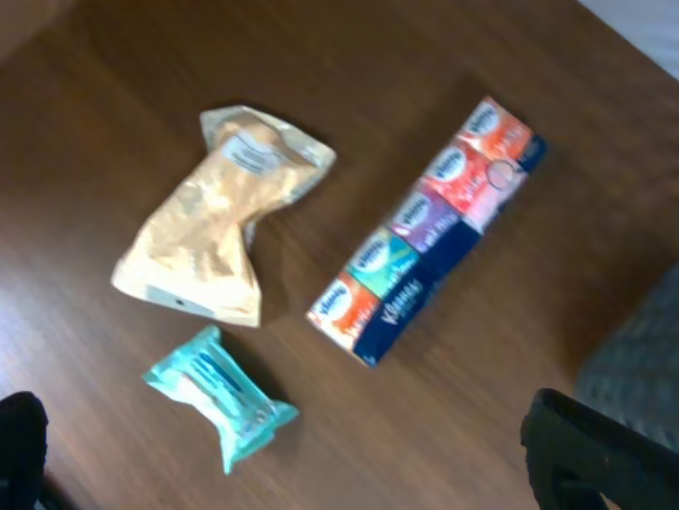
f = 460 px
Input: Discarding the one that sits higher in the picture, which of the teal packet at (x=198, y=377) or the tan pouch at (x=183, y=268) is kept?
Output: the teal packet
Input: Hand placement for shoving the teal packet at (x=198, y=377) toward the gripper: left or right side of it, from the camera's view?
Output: left
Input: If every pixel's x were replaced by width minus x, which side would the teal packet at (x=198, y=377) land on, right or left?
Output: right
